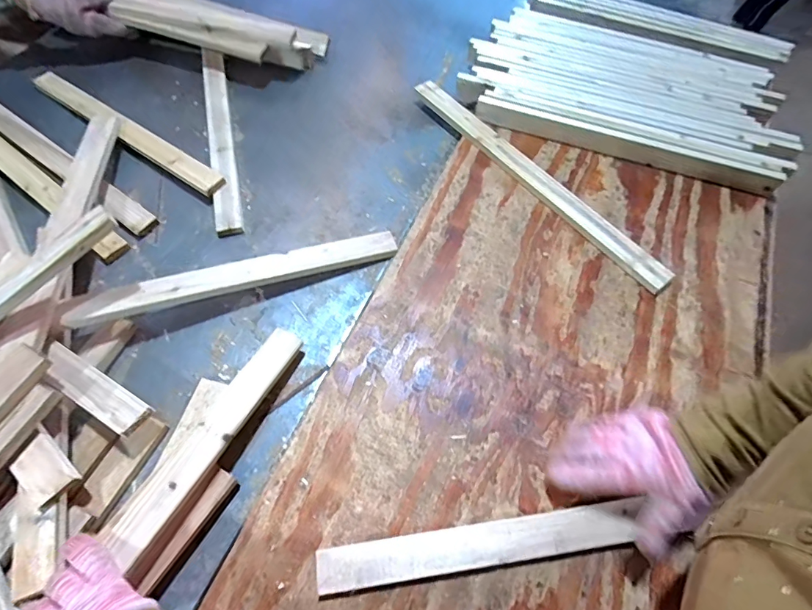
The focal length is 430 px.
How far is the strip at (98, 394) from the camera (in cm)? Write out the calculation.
Edges: (48, 349), (144, 418)
True span ~ 13.9 cm
Span in the image = sqrt((144 - 48)**2 + (418 - 349)**2) = 118 px
Distance = focal length * true span / span in the image = 430 * 13.9 / 118 = 50.7 cm
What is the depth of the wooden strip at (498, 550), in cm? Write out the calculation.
Edges: (315, 575), (634, 521)
True span ~ 34.2 cm
Span in the image = sqrt((634 - 315)**2 + (575 - 521)**2) = 324 px
Distance = focal length * true span / span in the image = 430 * 34.2 / 324 = 45.4 cm
